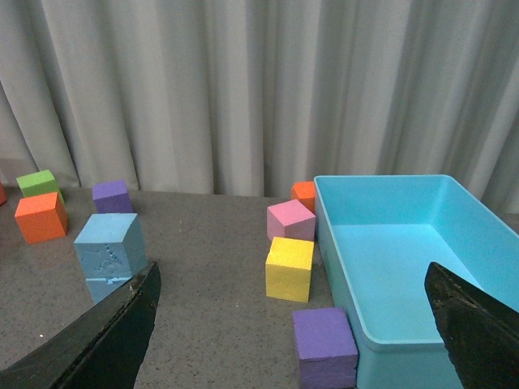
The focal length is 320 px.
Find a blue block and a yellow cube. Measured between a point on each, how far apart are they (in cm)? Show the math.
Blue block: at (109, 245), depth ≈ 37.6 cm
Yellow cube: at (289, 259), depth ≈ 42.4 cm
Difference in the image plane ≈ 21.6 cm
Depth difference = 42.4 − 37.6 = 4.8 cm
Straight-line distance = √(difference in the image plane² + depth difference²) = √(21.6² + 4.8²) = 22.1 cm
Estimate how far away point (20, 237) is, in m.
0.573
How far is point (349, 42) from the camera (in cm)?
59.4
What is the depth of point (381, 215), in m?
0.589
